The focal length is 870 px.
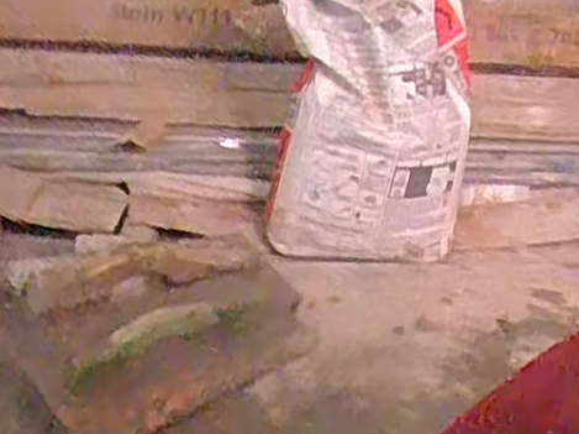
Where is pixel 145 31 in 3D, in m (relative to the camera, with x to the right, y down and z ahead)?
(-0.209, -0.268, 1.279)

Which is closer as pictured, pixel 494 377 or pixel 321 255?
pixel 494 377

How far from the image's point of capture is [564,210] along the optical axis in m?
1.17

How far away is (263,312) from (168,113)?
1.336 ft

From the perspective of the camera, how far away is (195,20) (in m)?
1.21

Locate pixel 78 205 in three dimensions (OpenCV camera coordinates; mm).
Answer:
(-264, -14, 1113)

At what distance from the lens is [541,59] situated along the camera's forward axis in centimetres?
123.4

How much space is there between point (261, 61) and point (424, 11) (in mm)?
301

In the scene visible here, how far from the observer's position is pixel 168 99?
3.962ft

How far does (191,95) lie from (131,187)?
162 mm

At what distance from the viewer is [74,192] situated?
1.12 m

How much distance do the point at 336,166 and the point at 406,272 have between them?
16.6 cm

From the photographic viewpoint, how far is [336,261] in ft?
3.49

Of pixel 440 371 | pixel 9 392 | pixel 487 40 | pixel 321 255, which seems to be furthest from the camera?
pixel 487 40

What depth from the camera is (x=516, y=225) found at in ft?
3.77

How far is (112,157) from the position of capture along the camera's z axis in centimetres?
113.9

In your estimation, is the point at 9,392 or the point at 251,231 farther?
the point at 251,231

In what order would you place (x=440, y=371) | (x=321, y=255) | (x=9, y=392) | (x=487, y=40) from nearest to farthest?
(x=9, y=392) < (x=440, y=371) < (x=321, y=255) < (x=487, y=40)

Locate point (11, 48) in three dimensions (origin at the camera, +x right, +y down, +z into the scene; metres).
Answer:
(-0.383, -0.232, 1.231)

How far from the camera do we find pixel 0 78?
1233 mm

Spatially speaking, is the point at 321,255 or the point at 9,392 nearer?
the point at 9,392

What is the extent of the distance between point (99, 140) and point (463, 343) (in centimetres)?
53.7
